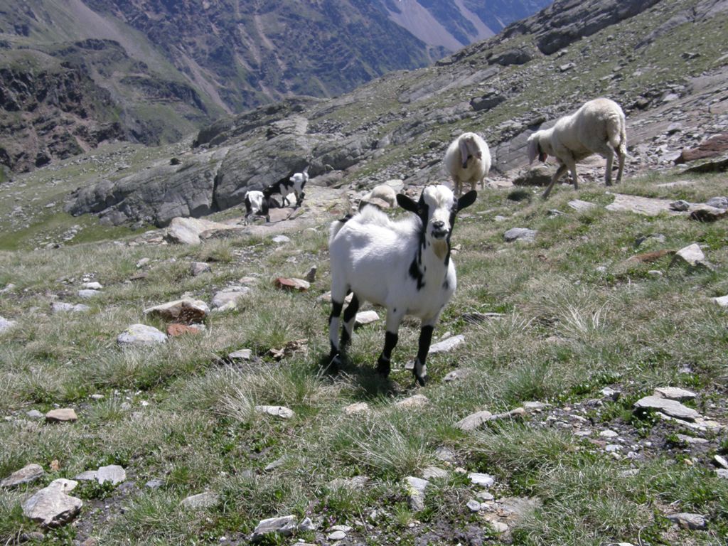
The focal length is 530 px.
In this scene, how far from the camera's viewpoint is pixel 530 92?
45188 millimetres

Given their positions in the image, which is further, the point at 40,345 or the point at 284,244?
the point at 284,244

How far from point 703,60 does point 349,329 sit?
3390cm

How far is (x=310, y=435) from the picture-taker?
424 centimetres

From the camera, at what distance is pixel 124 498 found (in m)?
3.73

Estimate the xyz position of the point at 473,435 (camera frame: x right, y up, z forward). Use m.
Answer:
(0.79, -1.16, 3.81)

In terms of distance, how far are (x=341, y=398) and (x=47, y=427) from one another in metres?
2.62

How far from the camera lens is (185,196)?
56.6 metres

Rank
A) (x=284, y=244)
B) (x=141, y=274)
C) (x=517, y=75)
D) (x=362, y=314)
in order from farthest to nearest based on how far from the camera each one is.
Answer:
1. (x=517, y=75)
2. (x=284, y=244)
3. (x=141, y=274)
4. (x=362, y=314)

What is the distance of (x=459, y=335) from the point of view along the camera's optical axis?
658 cm

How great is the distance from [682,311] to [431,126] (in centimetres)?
4359

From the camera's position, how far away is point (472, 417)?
4.18 meters

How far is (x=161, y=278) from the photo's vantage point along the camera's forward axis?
36.0 ft

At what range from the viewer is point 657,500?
2.95 meters

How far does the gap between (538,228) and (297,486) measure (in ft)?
29.2

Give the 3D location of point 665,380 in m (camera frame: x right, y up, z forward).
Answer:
(2.37, -0.85, 4.19)

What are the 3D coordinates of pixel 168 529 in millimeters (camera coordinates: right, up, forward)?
(-1193, -1561, 3246)

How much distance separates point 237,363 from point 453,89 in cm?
5771

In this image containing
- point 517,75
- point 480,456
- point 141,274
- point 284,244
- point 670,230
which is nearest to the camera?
point 480,456

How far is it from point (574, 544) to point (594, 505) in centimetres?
32

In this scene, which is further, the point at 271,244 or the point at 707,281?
the point at 271,244

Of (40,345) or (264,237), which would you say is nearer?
(40,345)

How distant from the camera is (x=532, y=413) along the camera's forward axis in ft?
13.5
